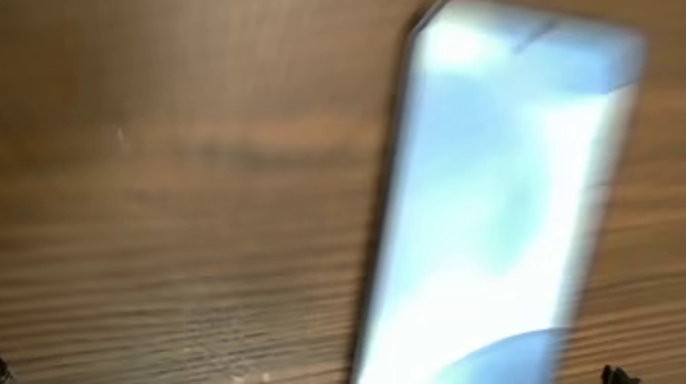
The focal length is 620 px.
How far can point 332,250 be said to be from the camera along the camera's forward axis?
19.6cm

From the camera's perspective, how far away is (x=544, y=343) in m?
0.224

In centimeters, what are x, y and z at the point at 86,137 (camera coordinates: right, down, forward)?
(-7.0, -1.5, 16.4)

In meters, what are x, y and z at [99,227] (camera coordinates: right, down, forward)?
(-0.069, 0.010, 0.171)

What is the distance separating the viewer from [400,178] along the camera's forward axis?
19.3 cm

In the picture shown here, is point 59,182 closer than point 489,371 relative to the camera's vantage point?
Yes

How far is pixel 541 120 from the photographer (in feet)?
0.662

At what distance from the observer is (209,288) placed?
0.609 ft

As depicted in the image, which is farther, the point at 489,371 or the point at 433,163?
the point at 489,371

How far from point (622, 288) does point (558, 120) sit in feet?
0.262

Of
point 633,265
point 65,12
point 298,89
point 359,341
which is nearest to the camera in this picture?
point 65,12

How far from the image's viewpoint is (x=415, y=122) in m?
0.189

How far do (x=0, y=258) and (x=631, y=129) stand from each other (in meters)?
0.209

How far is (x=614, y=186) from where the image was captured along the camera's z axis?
8.95 inches

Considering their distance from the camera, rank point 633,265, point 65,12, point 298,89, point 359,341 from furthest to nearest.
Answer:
point 633,265 → point 359,341 → point 298,89 → point 65,12

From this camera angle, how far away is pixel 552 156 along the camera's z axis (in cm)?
20.7

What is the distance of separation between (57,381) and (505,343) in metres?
0.147

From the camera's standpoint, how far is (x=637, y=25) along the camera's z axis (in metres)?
0.214

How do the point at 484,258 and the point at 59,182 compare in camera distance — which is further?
the point at 484,258

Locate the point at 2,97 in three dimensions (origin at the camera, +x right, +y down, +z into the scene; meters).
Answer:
(-0.089, -0.025, 0.155)

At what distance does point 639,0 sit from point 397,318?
0.134 meters

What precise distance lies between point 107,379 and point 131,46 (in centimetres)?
9.9

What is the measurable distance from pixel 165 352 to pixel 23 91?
0.087m
